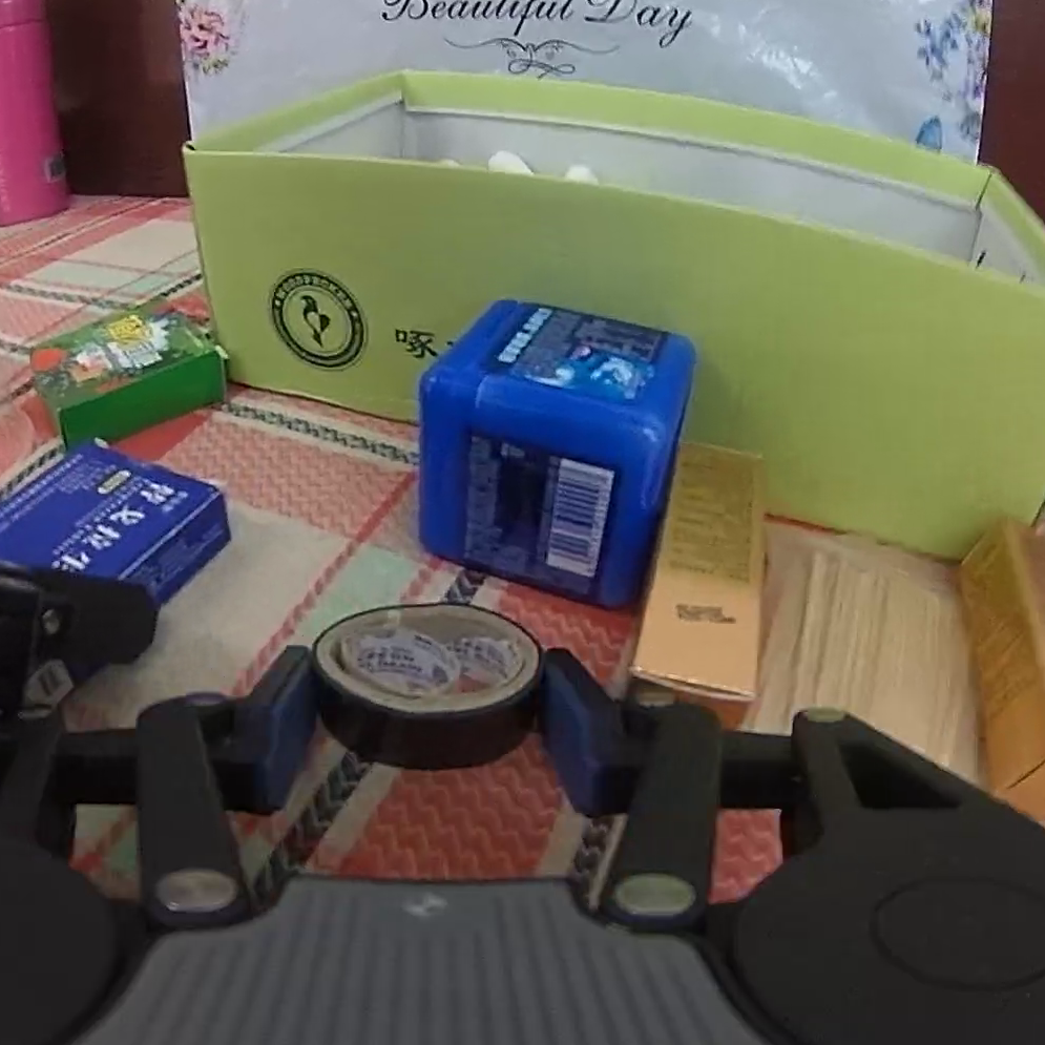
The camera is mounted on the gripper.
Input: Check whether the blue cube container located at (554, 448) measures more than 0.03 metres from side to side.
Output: yes
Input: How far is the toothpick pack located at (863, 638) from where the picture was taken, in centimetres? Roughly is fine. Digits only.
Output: 17
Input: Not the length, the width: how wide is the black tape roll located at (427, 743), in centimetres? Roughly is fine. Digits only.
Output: 4
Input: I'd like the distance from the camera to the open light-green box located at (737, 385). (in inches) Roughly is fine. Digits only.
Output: 8
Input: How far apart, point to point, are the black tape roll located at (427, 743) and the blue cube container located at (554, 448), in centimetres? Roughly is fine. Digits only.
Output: 7
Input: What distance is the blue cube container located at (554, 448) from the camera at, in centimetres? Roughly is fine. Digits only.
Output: 17
